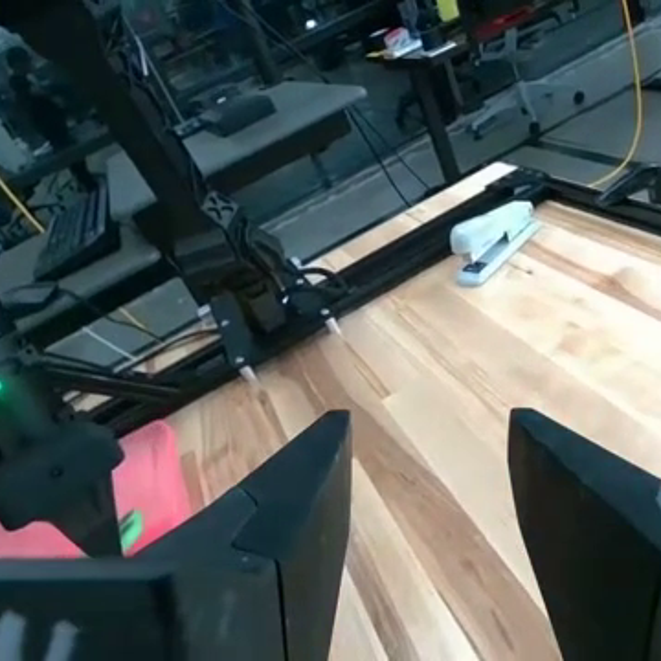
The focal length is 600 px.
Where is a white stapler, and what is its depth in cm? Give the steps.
Pixel: (489, 237)
Edge pixels: (483, 215), (502, 263)
Size in the image = √((502 − 483)² + (263 − 215)²) = 52 px
Real size ≈ 5.6 cm
Distance = focal length × real size / size in the image = 600 × 5.6 / 52 = 64.6 cm
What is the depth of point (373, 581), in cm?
38.8
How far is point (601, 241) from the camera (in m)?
0.62
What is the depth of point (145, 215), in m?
0.93
